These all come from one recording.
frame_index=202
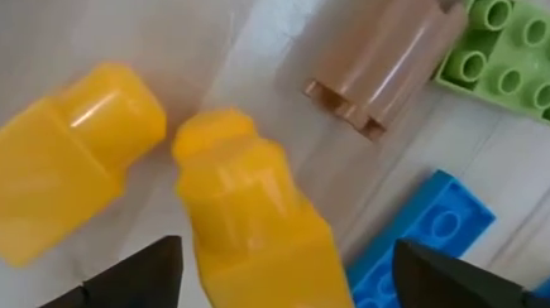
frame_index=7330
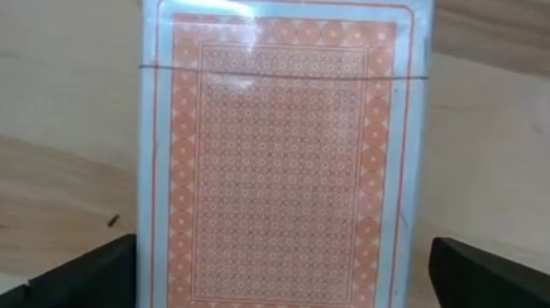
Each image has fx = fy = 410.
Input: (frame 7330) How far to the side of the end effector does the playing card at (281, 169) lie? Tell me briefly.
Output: About 0.003 m left, I think.
